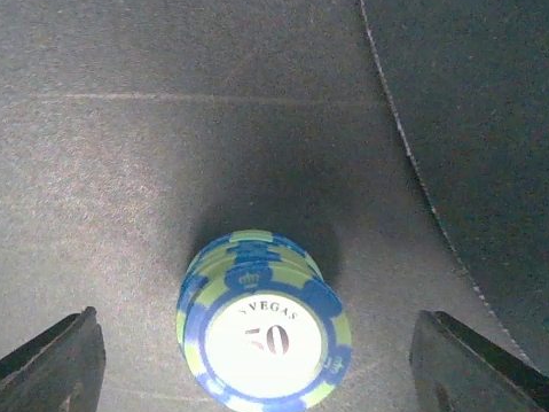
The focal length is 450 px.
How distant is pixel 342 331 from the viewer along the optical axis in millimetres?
106

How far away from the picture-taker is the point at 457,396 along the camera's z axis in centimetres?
8.0

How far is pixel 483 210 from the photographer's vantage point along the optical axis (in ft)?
0.386

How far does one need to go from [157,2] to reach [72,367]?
83 millimetres

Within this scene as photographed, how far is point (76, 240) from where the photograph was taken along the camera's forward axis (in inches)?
4.82

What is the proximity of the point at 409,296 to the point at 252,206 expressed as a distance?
0.050m

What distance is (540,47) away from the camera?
10.6 cm

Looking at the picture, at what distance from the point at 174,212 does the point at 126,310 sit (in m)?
0.033

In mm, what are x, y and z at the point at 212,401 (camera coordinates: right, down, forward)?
(-19, 58, 136)

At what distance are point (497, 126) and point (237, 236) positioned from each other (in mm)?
70

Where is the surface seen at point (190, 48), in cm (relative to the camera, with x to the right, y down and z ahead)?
(-2.1, -3.9, 10.8)

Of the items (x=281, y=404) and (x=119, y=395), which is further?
(x=119, y=395)

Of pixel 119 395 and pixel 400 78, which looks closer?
pixel 400 78

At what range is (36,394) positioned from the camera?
0.223 feet

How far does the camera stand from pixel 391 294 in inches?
4.96

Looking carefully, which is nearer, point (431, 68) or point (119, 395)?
point (431, 68)

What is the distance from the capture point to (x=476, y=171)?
11.5cm

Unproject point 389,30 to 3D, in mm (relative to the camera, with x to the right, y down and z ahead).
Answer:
(27, -41, 105)

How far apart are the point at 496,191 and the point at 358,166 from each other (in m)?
0.035

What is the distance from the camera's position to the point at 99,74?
11.0cm

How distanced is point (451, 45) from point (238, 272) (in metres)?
0.073
